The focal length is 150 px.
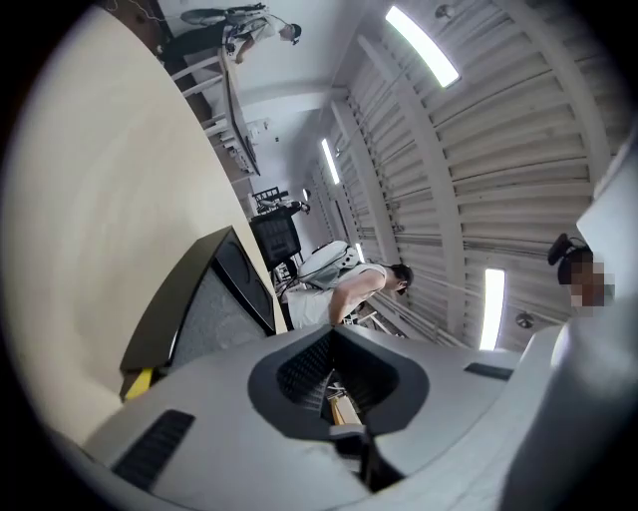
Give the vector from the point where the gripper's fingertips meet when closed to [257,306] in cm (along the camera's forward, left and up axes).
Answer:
(12.9, 13.4, -4.4)

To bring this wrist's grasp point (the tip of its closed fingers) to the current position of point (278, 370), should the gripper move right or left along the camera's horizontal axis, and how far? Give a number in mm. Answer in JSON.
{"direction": "left", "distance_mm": 31}

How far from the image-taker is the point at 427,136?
1401 mm

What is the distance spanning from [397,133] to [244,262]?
2.863 meters

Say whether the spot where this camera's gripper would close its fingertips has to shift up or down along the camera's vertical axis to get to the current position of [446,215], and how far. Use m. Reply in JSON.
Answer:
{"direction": "up", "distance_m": 0.537}

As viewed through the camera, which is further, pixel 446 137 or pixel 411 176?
pixel 411 176

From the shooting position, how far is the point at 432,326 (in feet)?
8.103

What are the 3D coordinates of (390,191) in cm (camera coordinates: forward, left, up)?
(276.8, -121.5, 121.7)

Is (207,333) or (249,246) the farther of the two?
(249,246)

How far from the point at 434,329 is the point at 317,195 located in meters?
4.424

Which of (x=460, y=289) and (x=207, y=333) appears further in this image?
(x=460, y=289)

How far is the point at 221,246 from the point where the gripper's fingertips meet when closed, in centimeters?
18.7

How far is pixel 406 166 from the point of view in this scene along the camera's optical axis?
213.6 centimetres

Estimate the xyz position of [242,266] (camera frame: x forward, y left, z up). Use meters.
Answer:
(0.235, 0.150, -0.026)

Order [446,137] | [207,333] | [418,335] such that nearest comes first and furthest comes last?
[207,333]
[446,137]
[418,335]

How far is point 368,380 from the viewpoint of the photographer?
6.7 centimetres

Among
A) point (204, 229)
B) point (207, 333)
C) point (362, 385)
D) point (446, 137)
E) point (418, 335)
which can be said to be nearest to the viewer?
point (362, 385)

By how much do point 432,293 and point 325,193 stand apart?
146.04 inches

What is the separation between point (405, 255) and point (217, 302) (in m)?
3.388

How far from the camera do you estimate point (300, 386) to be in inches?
2.63

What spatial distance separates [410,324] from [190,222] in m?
3.976

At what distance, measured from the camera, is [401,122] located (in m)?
1.747

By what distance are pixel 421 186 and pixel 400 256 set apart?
1687 mm

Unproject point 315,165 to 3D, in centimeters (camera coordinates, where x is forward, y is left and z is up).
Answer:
(403.4, 42.0, 255.0)

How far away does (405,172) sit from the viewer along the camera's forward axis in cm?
221.3

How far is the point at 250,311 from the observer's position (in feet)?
0.727

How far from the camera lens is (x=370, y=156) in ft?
9.097
